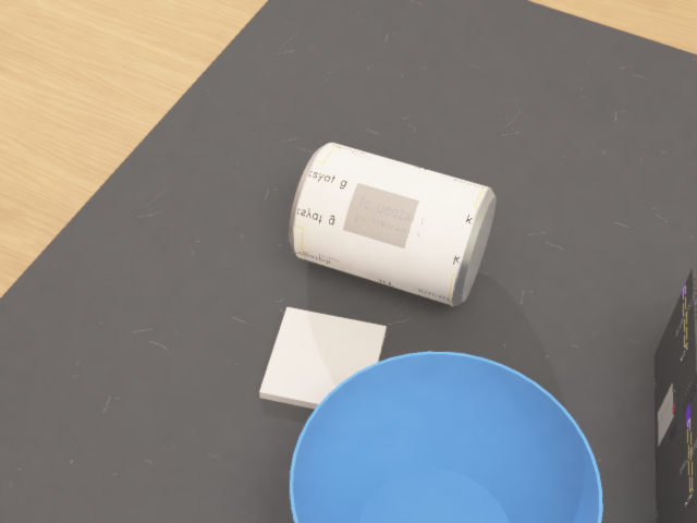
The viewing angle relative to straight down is 38 degrees.
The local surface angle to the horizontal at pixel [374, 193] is 18 degrees.
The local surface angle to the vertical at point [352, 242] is 22 degrees.
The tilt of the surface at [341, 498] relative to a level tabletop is 50 degrees.
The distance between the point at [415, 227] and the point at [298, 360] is 4.1 inches.
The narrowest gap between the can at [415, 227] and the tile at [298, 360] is 0.9 inches.
